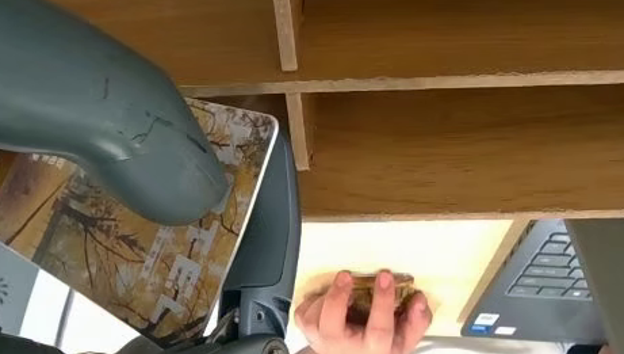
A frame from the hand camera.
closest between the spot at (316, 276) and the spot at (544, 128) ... the spot at (544, 128)
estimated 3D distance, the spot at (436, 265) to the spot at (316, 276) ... 10.4 cm
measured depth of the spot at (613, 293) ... 31.0 cm
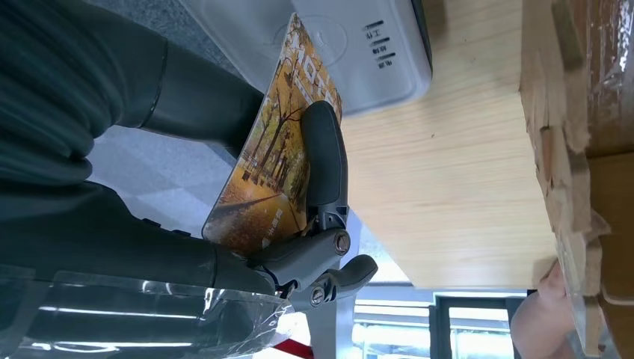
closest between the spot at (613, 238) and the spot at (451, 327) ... the spot at (613, 238)
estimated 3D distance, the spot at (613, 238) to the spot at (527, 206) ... 21.6 cm
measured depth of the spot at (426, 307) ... 353.0 cm
